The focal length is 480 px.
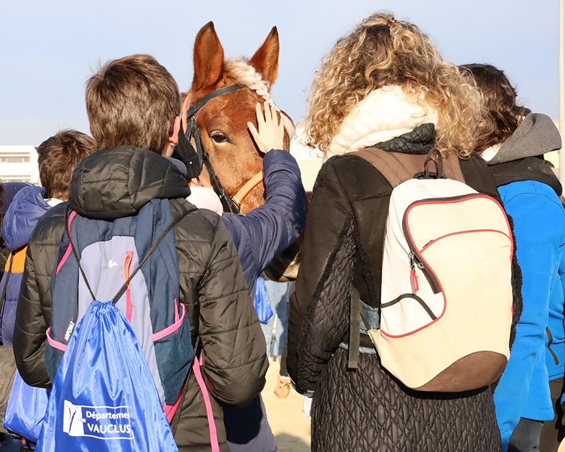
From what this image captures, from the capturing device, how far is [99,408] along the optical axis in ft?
4.16

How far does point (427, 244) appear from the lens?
4.60 ft

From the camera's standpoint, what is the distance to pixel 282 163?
2.19 meters

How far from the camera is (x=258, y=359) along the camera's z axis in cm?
152

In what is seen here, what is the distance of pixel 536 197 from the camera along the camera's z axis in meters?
2.11

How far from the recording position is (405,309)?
1.44 m

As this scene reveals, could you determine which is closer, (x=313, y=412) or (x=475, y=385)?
(x=475, y=385)

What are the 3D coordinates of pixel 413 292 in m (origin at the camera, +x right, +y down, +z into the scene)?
(0.39, 0.20, 1.43)

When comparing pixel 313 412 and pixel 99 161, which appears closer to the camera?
pixel 99 161

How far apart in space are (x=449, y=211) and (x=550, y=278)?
2.93ft

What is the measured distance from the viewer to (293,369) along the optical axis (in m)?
1.77

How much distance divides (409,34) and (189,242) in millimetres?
1118

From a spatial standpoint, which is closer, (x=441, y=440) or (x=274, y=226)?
(x=441, y=440)

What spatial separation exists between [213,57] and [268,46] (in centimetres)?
47

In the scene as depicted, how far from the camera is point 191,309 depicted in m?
1.48

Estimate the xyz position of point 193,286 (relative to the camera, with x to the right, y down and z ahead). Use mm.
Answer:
(-271, 183, 1458)

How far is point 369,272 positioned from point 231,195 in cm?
135

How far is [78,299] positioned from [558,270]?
219cm

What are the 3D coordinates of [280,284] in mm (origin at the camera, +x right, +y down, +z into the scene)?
(-37, 936, 7645)

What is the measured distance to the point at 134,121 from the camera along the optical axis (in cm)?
160

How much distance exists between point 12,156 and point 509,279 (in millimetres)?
51016
